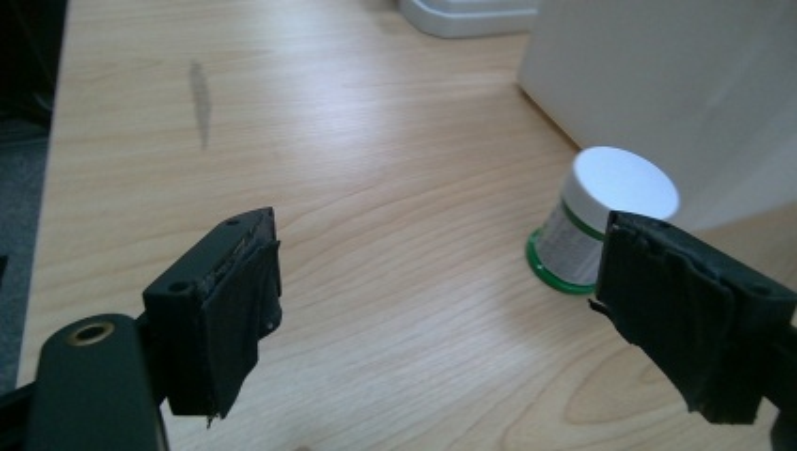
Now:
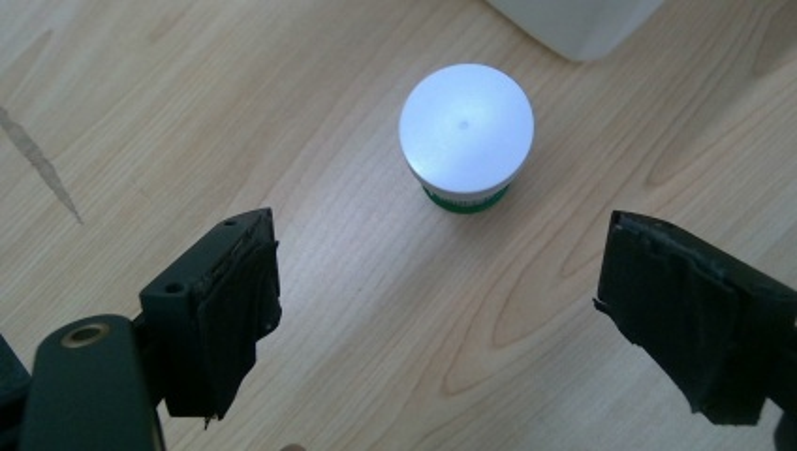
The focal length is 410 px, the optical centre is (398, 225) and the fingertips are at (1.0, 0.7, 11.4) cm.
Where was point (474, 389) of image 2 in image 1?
out of view
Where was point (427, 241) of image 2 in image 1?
[520, 297]
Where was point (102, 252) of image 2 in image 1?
[205, 175]
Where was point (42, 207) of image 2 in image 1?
[178, 125]
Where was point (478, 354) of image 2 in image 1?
[548, 420]
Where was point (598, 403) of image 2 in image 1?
out of view
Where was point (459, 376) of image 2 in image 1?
[522, 436]
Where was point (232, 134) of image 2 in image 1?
[376, 156]
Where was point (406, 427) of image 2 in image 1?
out of view
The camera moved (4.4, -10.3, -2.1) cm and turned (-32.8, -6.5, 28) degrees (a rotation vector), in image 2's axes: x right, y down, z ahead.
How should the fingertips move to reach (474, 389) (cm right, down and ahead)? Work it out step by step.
Match in image 1: out of view, so can't triangulate
Depth by eye ≈ 16.4 cm
Right of the camera = (x − centre x) × depth ÷ focal length = (474 − 398) × 16.4 ÷ 410 = 3.0 cm
Down from the camera = (y − centre y) × depth ÷ focal length = (389 − 225) × 16.4 ÷ 410 = 6.6 cm
Offset = (right, down, depth) − fingertips = (3.0, 6.6, 16.4) − (1.0, 0.7, 11.4) = (2.0, 5.9, 5.0) cm
Between the fingers? no
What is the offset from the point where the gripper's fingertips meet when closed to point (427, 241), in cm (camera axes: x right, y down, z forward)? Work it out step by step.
Match in image 1: (520, 297)
Lens distortion: small
Without the rotation = (520, 297) rotated by (32.8, 6.5, -28) degrees = (549, -34)
Disparity in y = -34 − 241 = -275 px
Pixels from centre = -34 − 225 = -259 px
Depth = (focal length × move down − pixels from centre × move ahead) ÷ disparity = (410 × (-10.3) − (-259) × (-2.1)) ÷ (-275) = (-4223 − 543.9) ÷ (-275) = -4766.9 ÷ (-275) = 17.3 cm
Right of the camera = (x − centre x) × depth ÷ focal length = (427 − 398) × 17.3 ÷ 410 = 1.2 cm
Down from the camera = (y − centre y) × depth ÷ focal length = (241 − 225) × 17.3 ÷ 410 = 0.7 cm
Offset = (right, down, depth) − fingertips = (1.2, 0.7, 17.3) − (1.0, 0.7, 11.4) = (0.2, 0.0, 5.9) cm
Between the fingers? no
